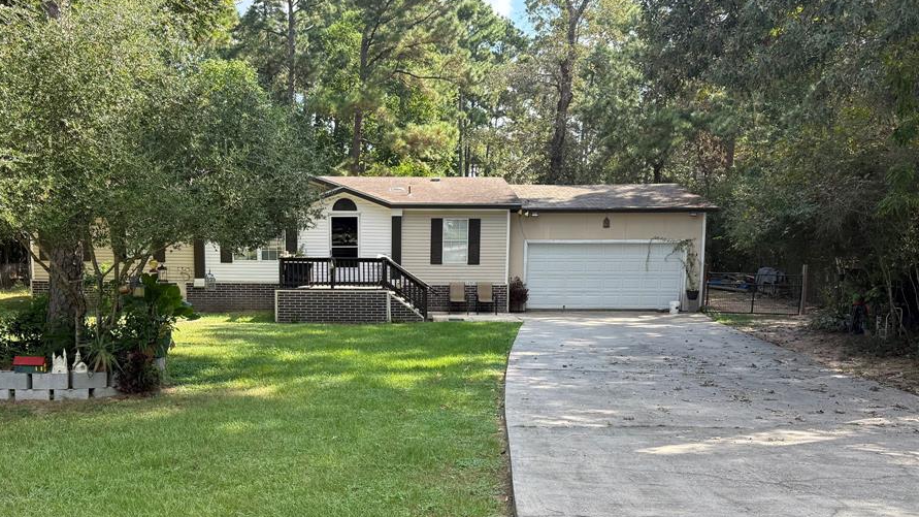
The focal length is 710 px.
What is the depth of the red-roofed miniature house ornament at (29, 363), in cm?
749.6
